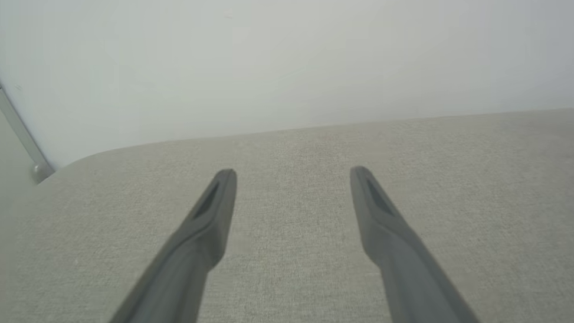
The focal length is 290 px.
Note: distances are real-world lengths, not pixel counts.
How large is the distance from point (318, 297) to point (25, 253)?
30.4 centimetres

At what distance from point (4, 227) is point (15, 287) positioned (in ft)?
0.449

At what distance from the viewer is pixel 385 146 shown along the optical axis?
0.373 metres

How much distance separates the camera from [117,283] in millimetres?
249

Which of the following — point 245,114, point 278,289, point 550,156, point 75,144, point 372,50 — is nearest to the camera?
point 278,289

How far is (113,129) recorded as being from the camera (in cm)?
72.5

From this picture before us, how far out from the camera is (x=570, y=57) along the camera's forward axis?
0.540 m

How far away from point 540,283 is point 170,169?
0.413 m

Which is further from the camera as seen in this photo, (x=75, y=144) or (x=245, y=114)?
(x=75, y=144)

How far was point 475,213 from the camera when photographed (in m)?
0.251

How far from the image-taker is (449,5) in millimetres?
514

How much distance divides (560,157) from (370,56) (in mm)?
375

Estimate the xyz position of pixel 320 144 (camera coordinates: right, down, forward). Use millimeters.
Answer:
(48, -24, 406)

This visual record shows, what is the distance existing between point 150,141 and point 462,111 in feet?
2.447

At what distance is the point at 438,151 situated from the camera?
345 millimetres

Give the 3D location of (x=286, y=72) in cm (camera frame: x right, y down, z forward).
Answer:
(0.1, -19.1, 60.9)

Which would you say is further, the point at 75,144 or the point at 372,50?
the point at 75,144

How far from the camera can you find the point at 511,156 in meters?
0.315

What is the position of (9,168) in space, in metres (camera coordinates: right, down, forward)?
(-0.650, 0.017, 0.692)

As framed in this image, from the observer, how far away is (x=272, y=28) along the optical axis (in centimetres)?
56.6

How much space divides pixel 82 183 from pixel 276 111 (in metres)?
0.386

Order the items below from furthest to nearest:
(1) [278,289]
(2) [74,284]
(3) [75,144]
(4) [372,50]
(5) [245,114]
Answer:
(3) [75,144], (5) [245,114], (4) [372,50], (2) [74,284], (1) [278,289]

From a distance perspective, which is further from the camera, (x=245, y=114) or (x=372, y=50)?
(x=245, y=114)
